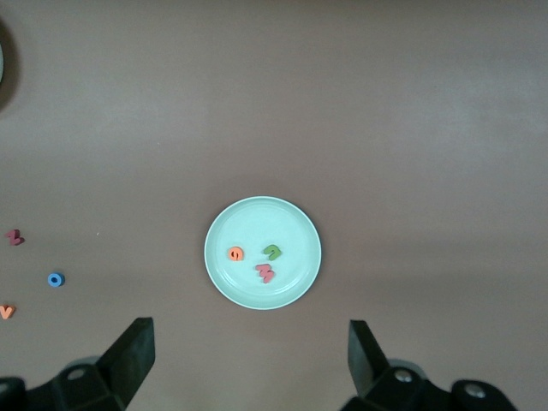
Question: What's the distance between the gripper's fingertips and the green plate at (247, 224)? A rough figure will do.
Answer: 0.41m

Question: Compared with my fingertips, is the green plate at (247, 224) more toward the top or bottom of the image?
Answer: top

